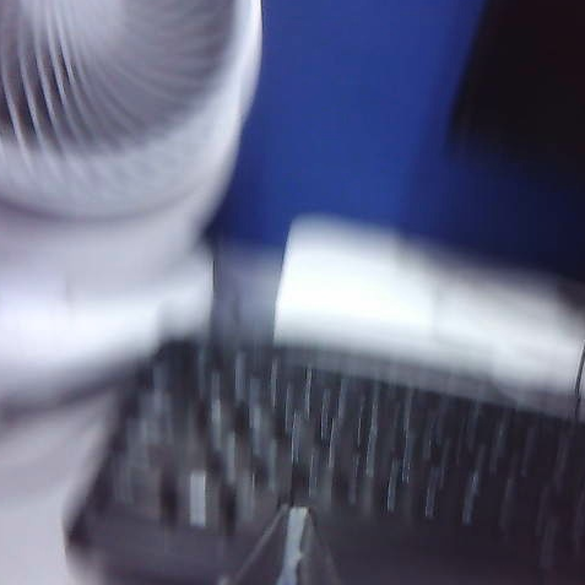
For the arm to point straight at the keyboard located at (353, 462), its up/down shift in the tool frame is 127 millimetres down.
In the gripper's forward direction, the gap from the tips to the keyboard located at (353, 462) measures 134 millimetres.
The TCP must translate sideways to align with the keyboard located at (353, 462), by 9 millimetres to the right.
